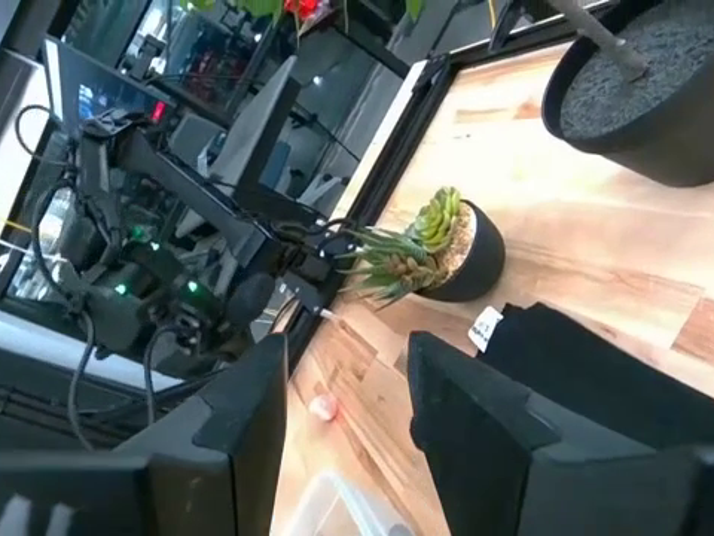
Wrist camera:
Width-wise, the succulent at pixel (x=433, y=228) comes in at 2.3 inches.
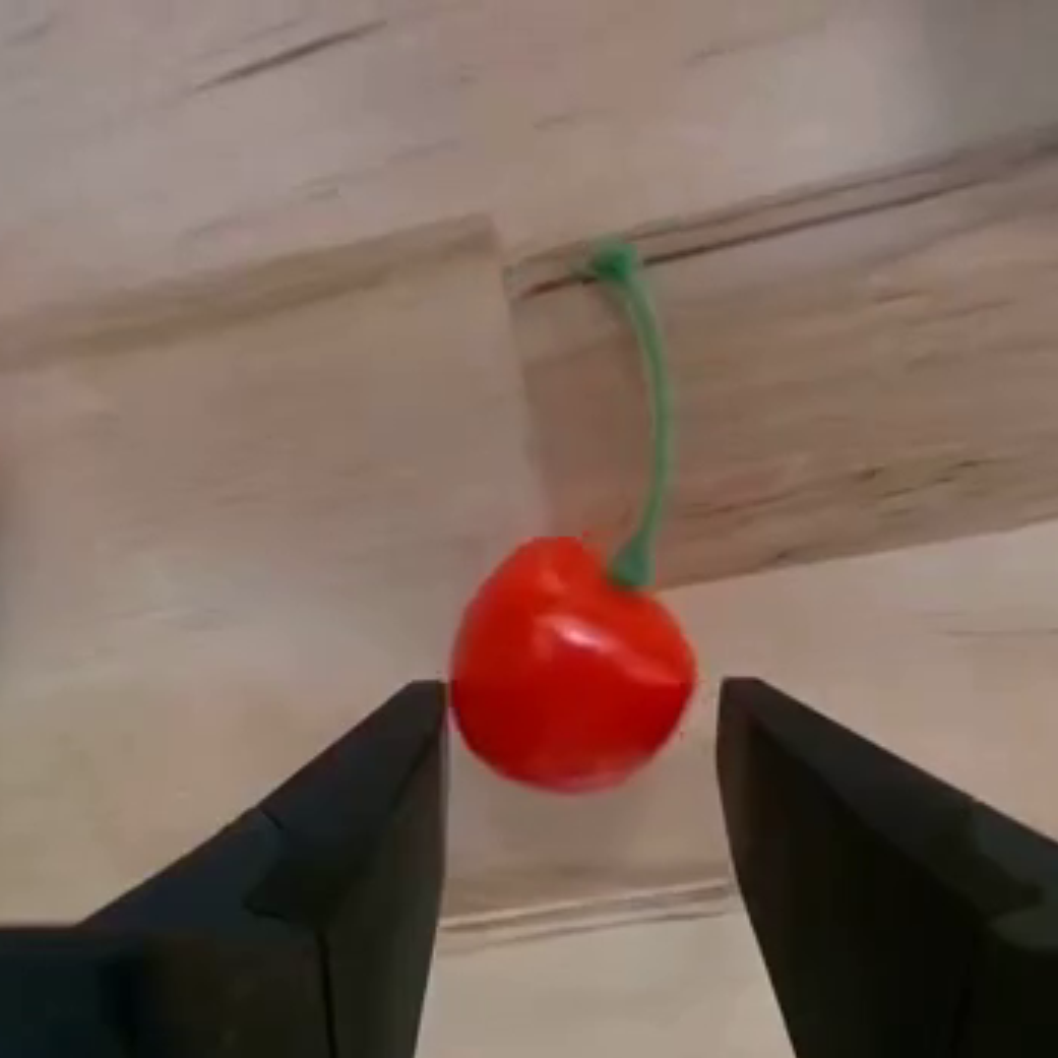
Width-wise, the red cherry at pixel (x=577, y=657) comes in at 1.0 inches.
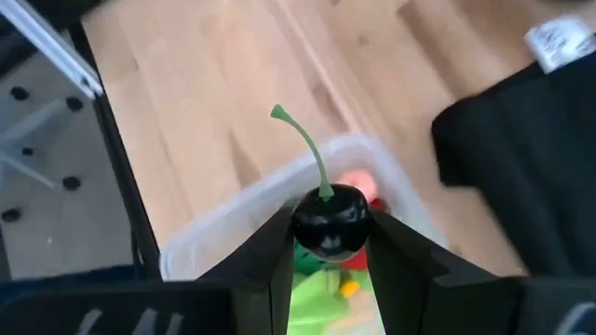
Width-wise, the dark cherry at pixel (x=331, y=222) comes in at 1.0 inches.
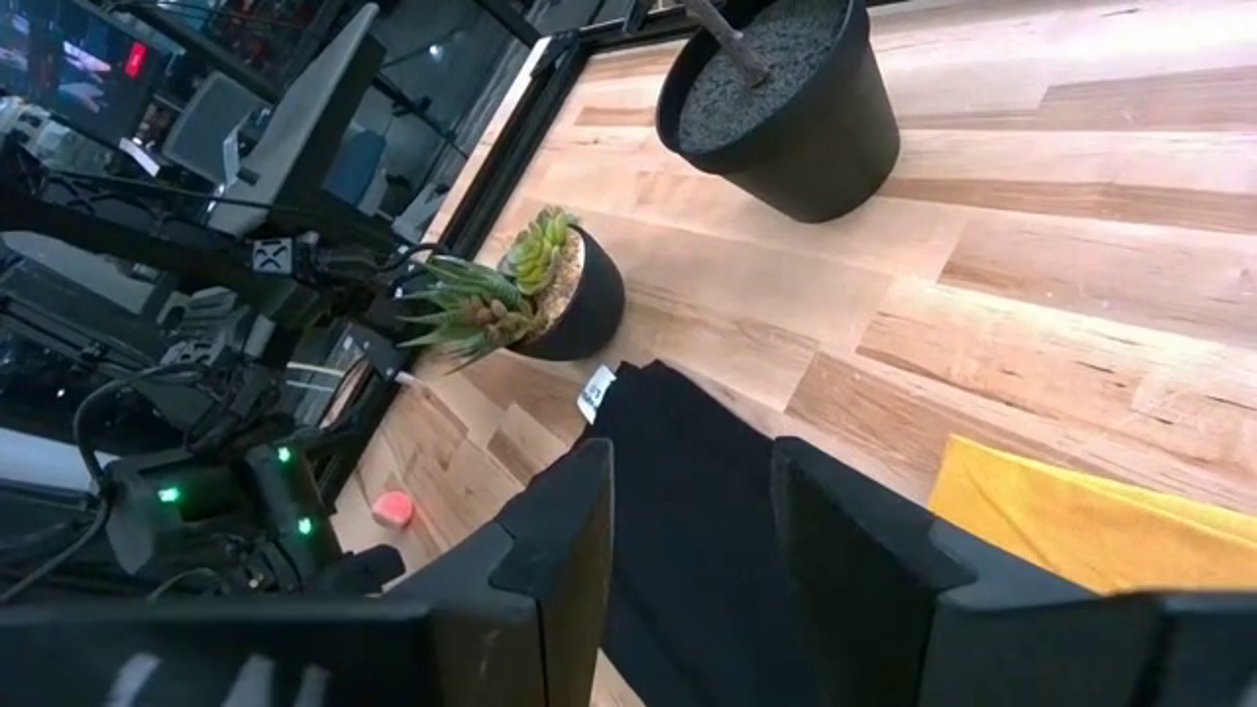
Width-wise, the small succulent at pixel (x=531, y=264) comes in at 2.3 inches.
